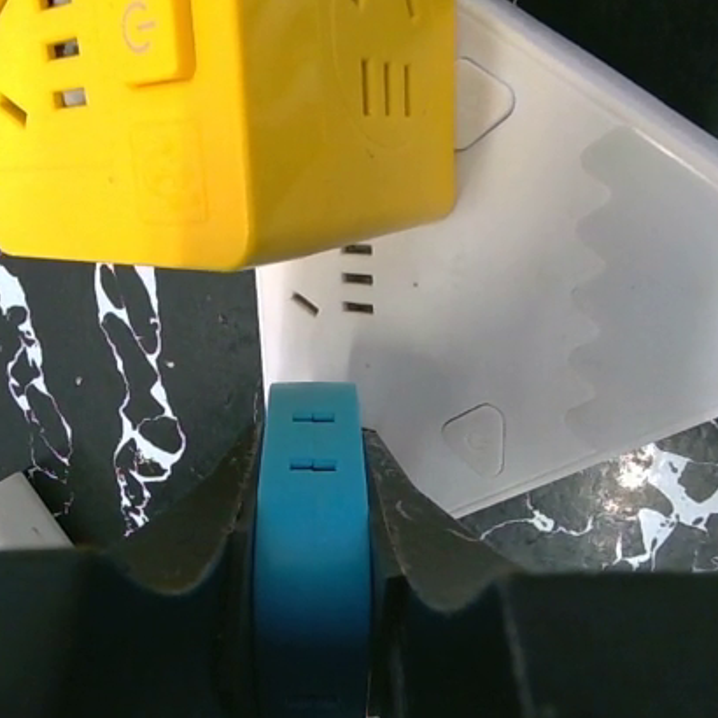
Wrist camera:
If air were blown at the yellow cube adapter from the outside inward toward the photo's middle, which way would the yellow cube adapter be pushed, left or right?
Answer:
right
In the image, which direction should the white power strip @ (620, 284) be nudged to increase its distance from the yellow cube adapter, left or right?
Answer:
right
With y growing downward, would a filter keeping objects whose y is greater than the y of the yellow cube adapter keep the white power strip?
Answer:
yes
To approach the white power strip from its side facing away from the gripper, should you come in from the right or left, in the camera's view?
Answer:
right
